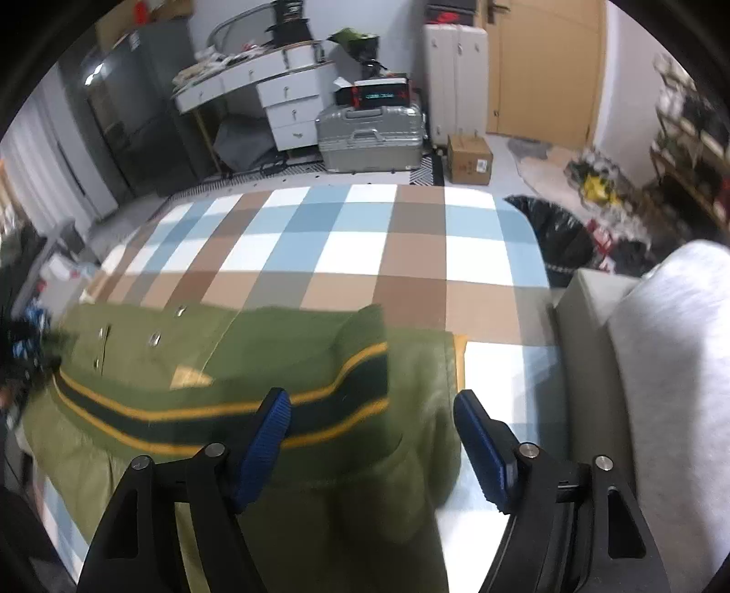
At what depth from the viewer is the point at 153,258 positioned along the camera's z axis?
0.334 meters

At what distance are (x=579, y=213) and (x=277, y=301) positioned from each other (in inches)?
50.46

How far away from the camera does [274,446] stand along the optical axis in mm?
89

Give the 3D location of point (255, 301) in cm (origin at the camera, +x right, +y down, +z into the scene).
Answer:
(-11.5, -1.3, 25.7)

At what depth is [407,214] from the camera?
0.310m

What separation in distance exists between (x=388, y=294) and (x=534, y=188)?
1226 mm

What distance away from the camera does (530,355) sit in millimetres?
193

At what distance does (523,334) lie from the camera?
0.204 m

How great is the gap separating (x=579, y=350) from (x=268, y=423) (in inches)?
7.94

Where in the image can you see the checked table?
(365, 255)

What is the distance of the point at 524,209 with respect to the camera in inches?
22.33

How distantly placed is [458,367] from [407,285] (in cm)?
12.0

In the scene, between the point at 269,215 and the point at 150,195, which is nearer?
the point at 269,215

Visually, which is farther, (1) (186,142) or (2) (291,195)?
(1) (186,142)

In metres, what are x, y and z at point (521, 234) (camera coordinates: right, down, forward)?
(0.166, -0.090, 0.271)

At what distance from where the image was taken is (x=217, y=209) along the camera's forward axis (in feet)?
1.243

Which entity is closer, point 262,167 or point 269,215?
point 269,215

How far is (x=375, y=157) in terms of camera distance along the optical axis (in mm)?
1105
